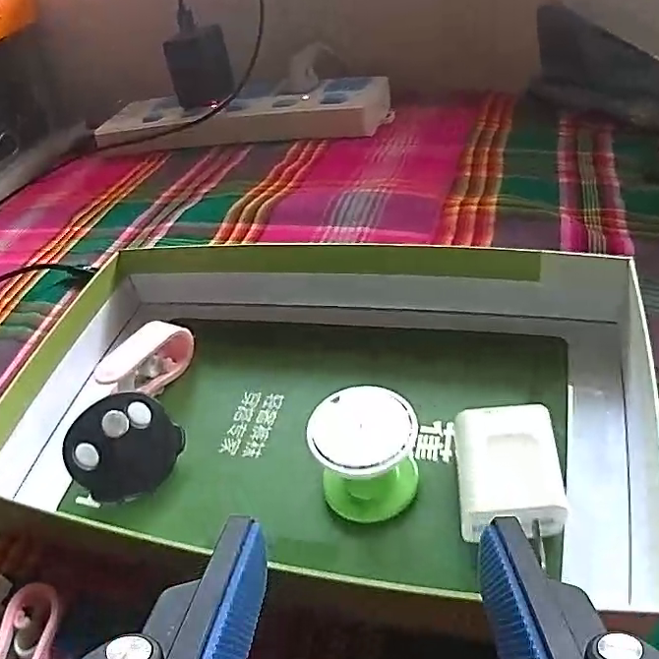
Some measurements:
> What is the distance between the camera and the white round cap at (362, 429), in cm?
about 18.4 cm
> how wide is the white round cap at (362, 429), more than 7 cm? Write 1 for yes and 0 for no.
0
